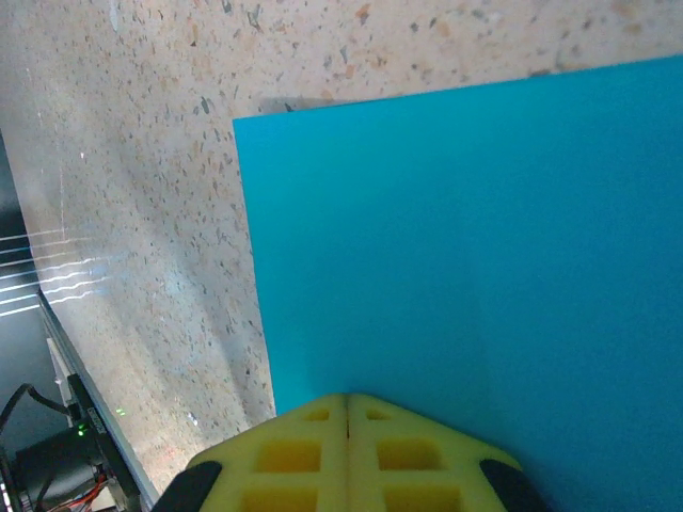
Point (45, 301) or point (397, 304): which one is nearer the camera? Going with point (397, 304).
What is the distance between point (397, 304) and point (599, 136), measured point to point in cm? Around 4.1 cm.
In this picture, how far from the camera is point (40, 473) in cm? About 36.8 cm.
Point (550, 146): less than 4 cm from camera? No
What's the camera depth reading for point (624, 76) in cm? Its depth is about 4.4 cm.
